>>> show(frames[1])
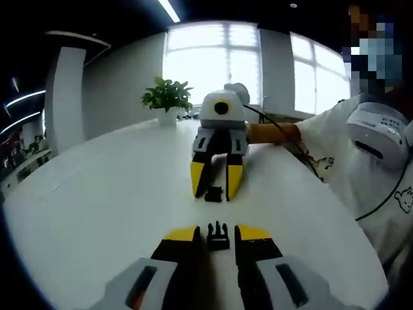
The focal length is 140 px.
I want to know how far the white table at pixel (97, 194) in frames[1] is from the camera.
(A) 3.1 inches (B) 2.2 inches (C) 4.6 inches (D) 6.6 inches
(D)
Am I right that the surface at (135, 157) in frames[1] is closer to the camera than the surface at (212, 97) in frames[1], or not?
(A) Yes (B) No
(B)
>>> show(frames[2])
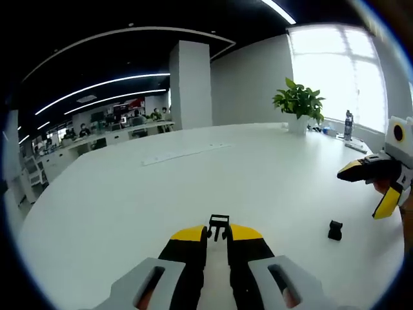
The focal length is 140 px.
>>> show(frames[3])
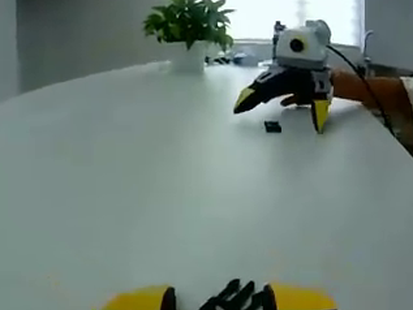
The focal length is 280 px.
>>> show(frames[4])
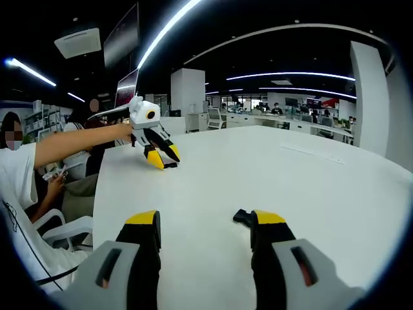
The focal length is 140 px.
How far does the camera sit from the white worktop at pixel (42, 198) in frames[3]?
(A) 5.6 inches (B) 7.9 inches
(B)
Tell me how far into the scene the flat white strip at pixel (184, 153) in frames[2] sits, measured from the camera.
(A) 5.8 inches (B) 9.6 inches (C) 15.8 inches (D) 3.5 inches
(C)
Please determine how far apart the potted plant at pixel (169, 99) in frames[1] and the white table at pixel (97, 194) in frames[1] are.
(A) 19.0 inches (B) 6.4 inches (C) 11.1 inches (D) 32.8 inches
(D)
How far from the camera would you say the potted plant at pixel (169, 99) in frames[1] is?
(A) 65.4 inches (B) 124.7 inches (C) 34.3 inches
(C)
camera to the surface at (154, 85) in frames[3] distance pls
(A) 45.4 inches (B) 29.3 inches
(B)
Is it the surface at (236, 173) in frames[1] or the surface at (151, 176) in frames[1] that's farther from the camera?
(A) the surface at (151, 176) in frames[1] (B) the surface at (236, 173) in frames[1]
(A)
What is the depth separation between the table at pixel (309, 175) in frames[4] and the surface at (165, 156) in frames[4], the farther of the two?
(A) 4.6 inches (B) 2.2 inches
(A)
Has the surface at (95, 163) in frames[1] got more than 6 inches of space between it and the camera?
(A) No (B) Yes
(B)
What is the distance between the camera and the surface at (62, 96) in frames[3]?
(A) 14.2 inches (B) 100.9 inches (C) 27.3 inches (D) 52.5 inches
(C)
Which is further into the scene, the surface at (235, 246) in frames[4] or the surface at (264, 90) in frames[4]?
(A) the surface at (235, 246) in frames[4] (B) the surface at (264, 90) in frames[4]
(B)
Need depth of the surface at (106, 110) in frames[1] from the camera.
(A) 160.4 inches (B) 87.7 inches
(B)
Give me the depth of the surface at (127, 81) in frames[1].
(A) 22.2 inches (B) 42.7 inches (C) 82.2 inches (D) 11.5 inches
(C)
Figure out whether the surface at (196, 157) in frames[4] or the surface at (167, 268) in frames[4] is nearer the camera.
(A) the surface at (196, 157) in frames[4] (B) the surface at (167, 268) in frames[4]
(B)
